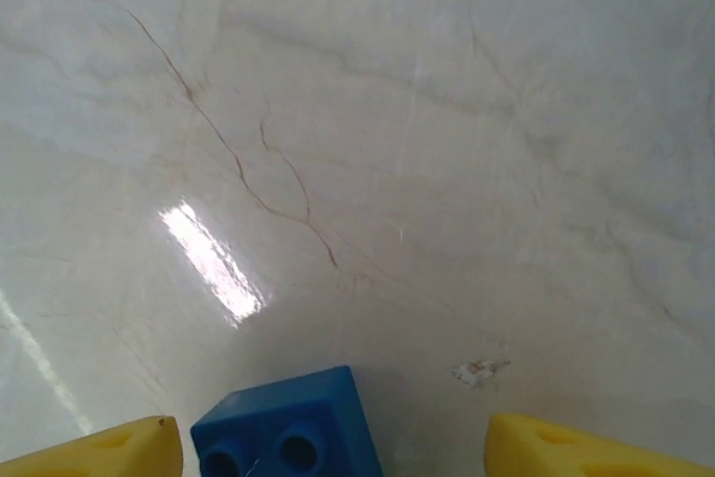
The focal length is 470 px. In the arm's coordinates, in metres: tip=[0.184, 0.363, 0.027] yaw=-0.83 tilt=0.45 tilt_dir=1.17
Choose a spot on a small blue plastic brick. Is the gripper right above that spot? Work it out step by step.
Small blue plastic brick: at (290, 467)
Spot straight below the gripper: (331, 440)
Offset right in the image ≈ -0.007 m
Offset up in the image ≈ -0.003 m
Image right, in the arm's axes = (cos(yaw), sin(yaw)) = (cos(-0.83), sin(-0.83)) = (0.675, -0.738)
Image up, in the arm's axes = (-sin(yaw), cos(yaw)) = (0.738, 0.675)
Move = offset right · image right + offset up · image up = -0.007 · (0.675, -0.738) + (-0.003) · (0.738, 0.675) = (-0.007, 0.003) m
Target = tip + move = (0.184, 0.363) + (-0.007, 0.003) = (0.177, 0.366) m
Distance to move = √((-0.007)² + 0.003²) = 0.008 m
Lined up (within 0.02 m)? 0.008 < 0.02, so yes
